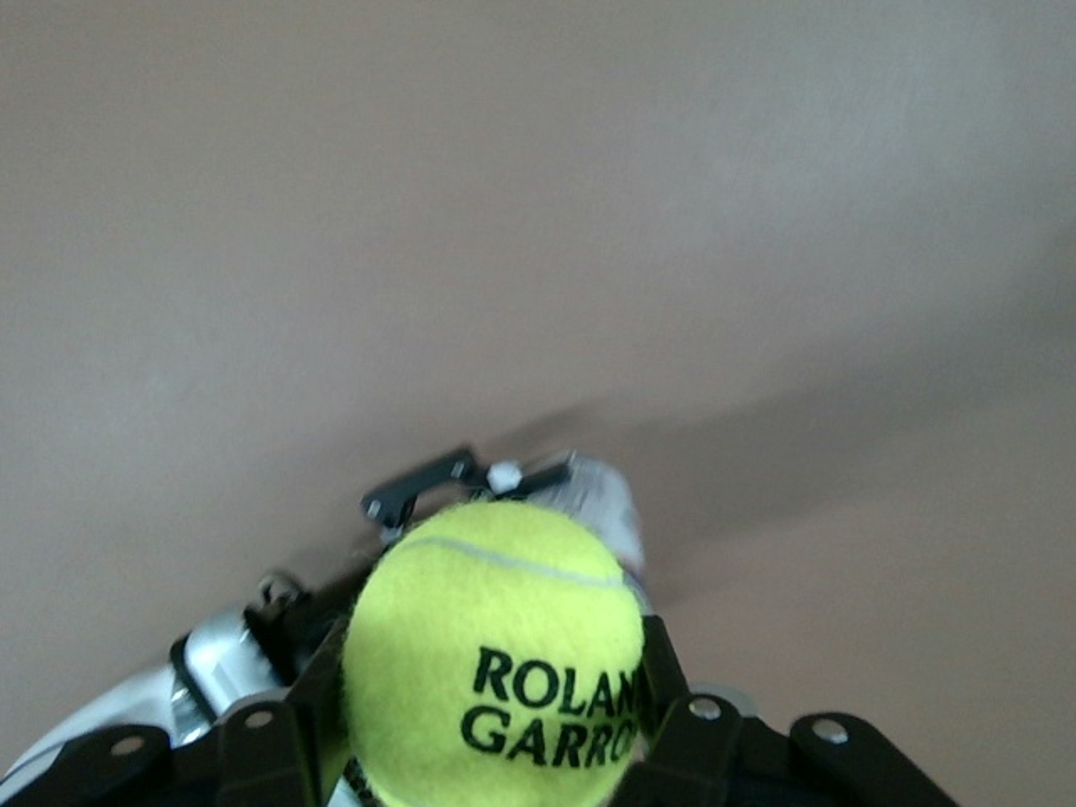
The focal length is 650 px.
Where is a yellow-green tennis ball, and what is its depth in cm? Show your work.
Pixel: (495, 643)
Edges: (343, 654), (639, 654)
Size in the image = 639 - 343 = 296 px
Real size ~ 6.0 cm
Depth = focal length * real size / size in the image = 650 * 6.0 / 296 = 13.2 cm
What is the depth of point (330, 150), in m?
0.395
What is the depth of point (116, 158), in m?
0.405
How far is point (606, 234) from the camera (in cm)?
39.3
